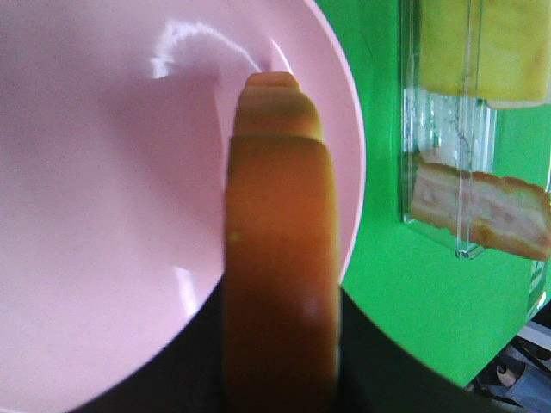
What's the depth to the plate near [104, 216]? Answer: The plate near [104, 216] sits about 165 mm away.
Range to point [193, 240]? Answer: Somewhere near 191 mm.
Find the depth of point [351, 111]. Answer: Roughly 201 mm.
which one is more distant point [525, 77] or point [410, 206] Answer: Point [410, 206] is further.
